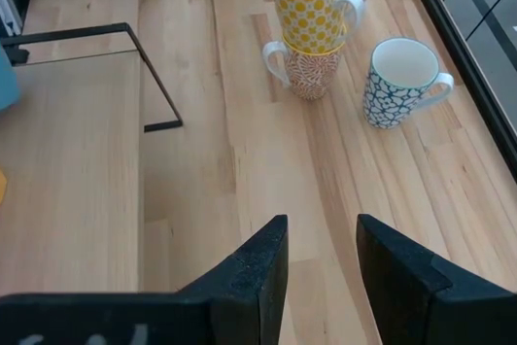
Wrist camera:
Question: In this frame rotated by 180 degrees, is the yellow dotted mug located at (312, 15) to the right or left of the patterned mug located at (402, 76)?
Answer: right

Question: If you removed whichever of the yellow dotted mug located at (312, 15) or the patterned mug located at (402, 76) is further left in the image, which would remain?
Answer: the patterned mug

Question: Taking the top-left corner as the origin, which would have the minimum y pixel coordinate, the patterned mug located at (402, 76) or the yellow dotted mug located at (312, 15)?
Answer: the yellow dotted mug

